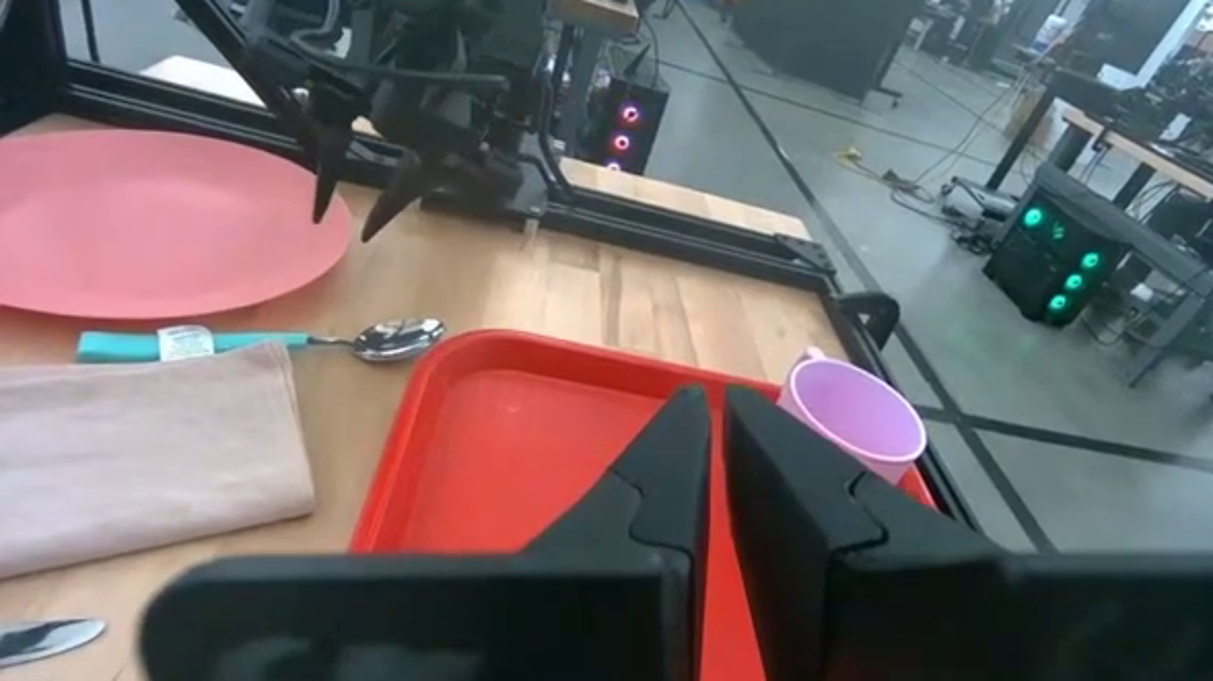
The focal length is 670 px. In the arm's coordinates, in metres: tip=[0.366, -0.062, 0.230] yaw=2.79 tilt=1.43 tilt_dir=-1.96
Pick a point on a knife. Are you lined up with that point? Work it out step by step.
Knife: pixel (33, 640)
Going straight down, the gripper lands: below the picture
Gap right in the picture: about -0.188 m
Gap up in the picture: about 0.073 m
Picture right, in the arm's axes = (cos(yaw), sin(yaw)) = (cos(2.79), sin(2.79)) = (-0.939, 0.344)
Picture up, in the arm's axes = (-sin(yaw), cos(yaw)) = (-0.344, -0.939)
Move = gap right * picture right + gap up * picture up = -0.188 * (-0.939, 0.344) + 0.073 * (-0.344, -0.939) = (0.151, -0.133) m
New position = tip + move = (0.366, -0.062) + (0.151, -0.133) = (0.517, -0.195) m
Length of the move = sqrt(0.151^2 + (-0.133)^2) = 0.201 m
Lined up (within 0.02 m)? 0.201 >= 0.02, so no
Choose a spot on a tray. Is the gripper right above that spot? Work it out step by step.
Tray: pixel (528, 406)
Going straight down, the gripper lands: below the picture
Gap right in the picture: about -0.032 m
Gap up in the picture: about 0.268 m
Picture right, in the arm's axes = (cos(yaw), sin(yaw)) = (cos(2.79), sin(2.79)) = (-0.939, 0.344)
Picture up, in the arm's axes = (-sin(yaw), cos(yaw)) = (-0.344, -0.939)
Move = gap right * picture right + gap up * picture up = -0.032 * (-0.939, 0.344) + 0.268 * (-0.344, -0.939) = (-0.062, -0.263) m
New position = tip + move = (0.366, -0.062) + (-0.062, -0.263) = (0.304, -0.325) m
Length of the move = sqrt((-0.062)^2 + (-0.263)^2) = 0.270 m
Lined up (within 0.02 m)? 0.270 >= 0.02, so no
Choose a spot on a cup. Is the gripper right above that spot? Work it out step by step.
Cup: pixel (839, 398)
Going straight down, the gripper lands: below the picture
Gap right in the picture: about 0.156 m
Gap up in the picture: about 0.261 m
Picture right, in the arm's axes = (cos(yaw), sin(yaw)) = (cos(2.79), sin(2.79)) = (-0.939, 0.344)
Picture up, in the arm's axes = (-sin(yaw), cos(yaw)) = (-0.344, -0.939)
Move = gap right * picture right + gap up * picture up = 0.156 * (-0.939, 0.344) + 0.261 * (-0.344, -0.939) = (-0.236, -0.191) m
New position = tip + move = (0.366, -0.062) + (-0.236, -0.191) = (0.130, -0.253) m
Length of the move = sqrt((-0.236)^2 + (-0.191)^2) = 0.304 m
Lined up (within 0.02 m)? 0.304 >= 0.02, so no
